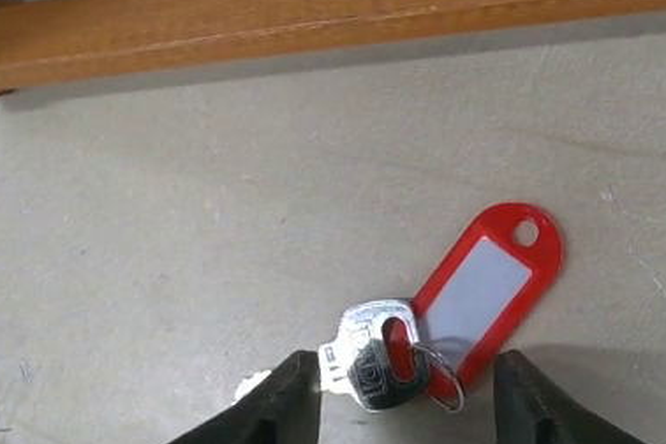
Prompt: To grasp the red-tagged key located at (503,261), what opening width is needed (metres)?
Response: 0.022 m

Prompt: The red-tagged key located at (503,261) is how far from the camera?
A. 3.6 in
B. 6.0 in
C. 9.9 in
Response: B

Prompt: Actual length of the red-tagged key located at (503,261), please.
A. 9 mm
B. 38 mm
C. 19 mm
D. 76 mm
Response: B

